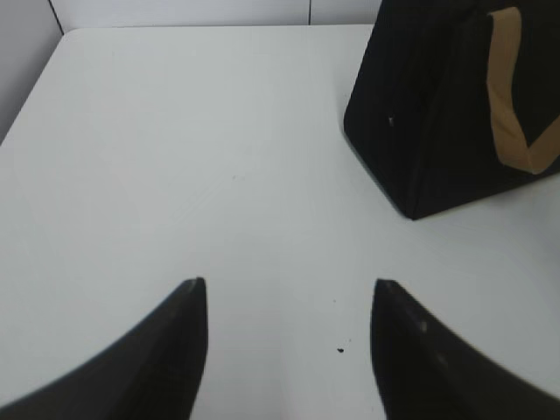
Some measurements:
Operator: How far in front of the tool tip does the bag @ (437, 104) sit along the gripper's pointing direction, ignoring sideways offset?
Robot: 20.4 cm
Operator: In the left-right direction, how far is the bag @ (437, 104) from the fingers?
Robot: right: 10.5 cm
